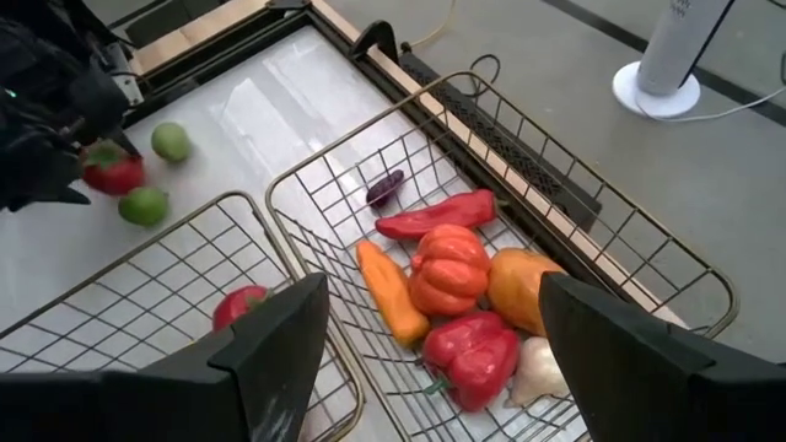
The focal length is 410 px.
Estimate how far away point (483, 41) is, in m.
1.853
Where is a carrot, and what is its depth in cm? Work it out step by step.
Position in the image: (392, 292)
Edges: (365, 241), (417, 341)
Apparent size = √((417 - 365)² + (341 - 241)²) = 113 px
Physical size ≈ 11.4 cm
Distance = focal length · physical size / apparent size = 410 · 11.4 / 113 = 41.4 cm
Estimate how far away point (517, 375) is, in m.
0.336
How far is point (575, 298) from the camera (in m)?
0.090
